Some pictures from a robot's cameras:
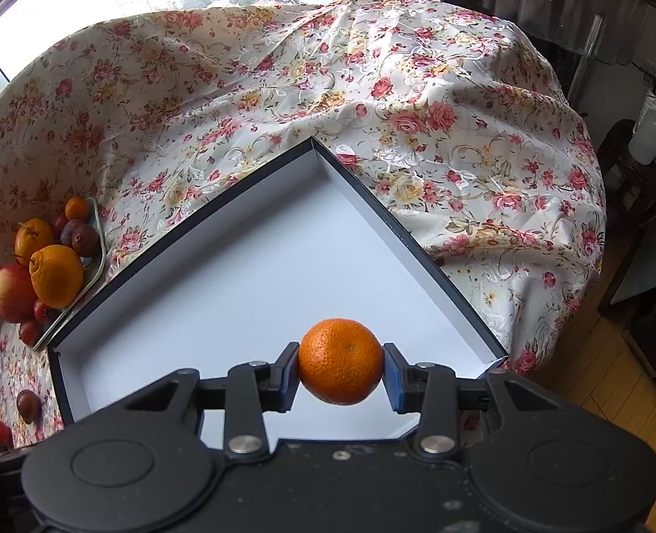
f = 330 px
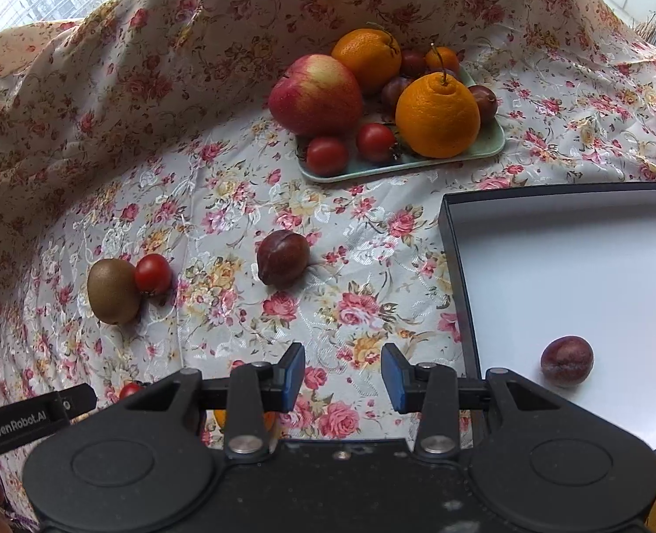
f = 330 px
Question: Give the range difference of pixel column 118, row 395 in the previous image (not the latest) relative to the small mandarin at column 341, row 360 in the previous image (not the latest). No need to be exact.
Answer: About 12 cm

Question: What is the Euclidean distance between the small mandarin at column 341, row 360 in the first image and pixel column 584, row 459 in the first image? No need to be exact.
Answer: About 9 cm

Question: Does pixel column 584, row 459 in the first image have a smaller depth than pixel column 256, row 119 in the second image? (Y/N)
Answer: Y

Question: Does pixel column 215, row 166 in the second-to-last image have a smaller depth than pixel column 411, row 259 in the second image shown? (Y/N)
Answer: N

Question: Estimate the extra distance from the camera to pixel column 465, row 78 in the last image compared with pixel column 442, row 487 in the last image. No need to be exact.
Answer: About 23 cm

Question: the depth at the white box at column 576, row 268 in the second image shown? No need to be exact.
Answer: About 20 cm

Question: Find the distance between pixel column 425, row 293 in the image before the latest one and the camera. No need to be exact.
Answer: About 22 cm

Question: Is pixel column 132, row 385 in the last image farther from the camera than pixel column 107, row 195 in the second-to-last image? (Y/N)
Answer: N

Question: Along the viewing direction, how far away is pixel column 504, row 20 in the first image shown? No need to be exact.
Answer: About 30 cm

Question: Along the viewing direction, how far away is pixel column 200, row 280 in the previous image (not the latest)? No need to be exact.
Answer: About 26 cm

